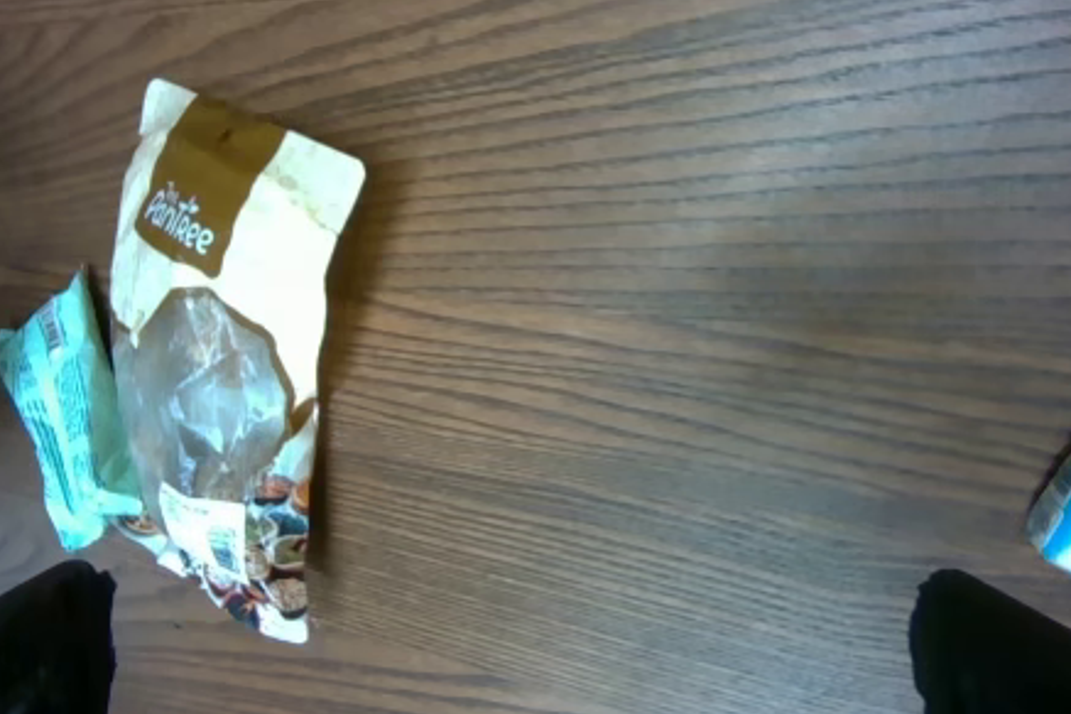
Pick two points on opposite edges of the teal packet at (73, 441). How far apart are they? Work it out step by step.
Real size ≈ 11.5 cm
Endpoints: (38, 312), (99, 535)
Size in pixels = √((99 - 38)² + (535 - 312)²) = 231 px
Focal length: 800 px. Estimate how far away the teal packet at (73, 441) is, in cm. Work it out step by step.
Distance from the camera = focal length × real size / size in pixels = 800 × 11.5 / 231 = 39.8 cm
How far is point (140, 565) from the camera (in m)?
0.426
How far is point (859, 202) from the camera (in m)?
0.257
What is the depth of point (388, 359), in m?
0.340
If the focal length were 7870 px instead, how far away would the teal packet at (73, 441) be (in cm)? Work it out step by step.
Distance from the camera = focal length × real size / size in pixels = 7870 × 11.5 / 231 = 391.8 cm
